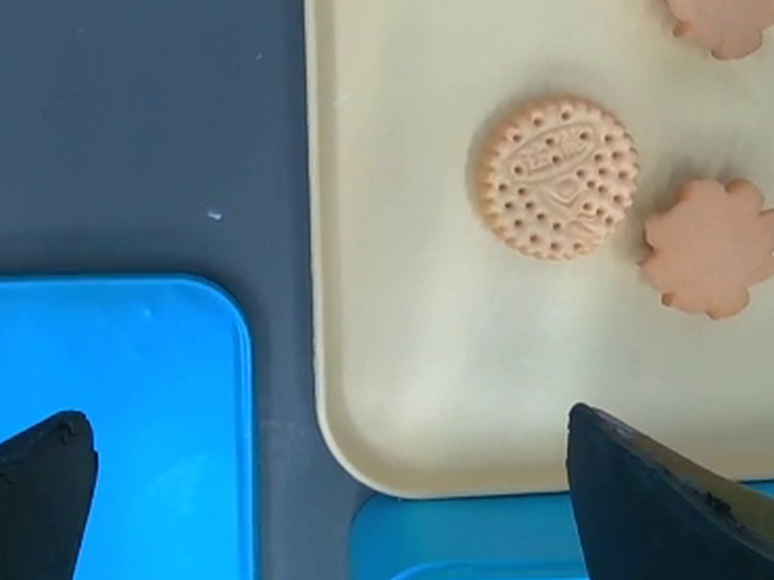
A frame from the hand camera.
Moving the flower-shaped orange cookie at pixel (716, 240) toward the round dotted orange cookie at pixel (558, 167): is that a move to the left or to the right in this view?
Left
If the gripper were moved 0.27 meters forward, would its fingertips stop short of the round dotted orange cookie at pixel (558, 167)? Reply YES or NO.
NO
